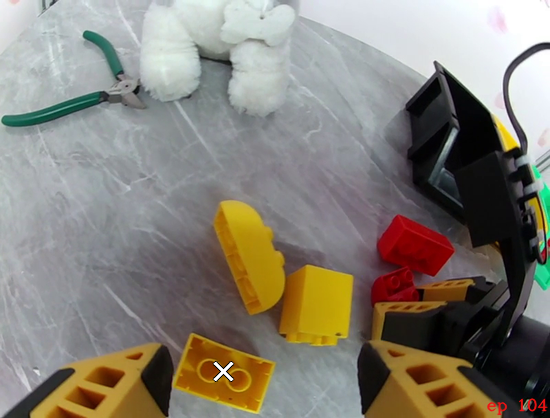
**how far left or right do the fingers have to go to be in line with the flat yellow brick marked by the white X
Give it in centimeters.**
left 2.5

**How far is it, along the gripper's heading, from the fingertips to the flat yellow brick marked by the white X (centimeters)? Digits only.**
2.4

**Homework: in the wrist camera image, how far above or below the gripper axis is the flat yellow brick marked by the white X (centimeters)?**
down 5.1

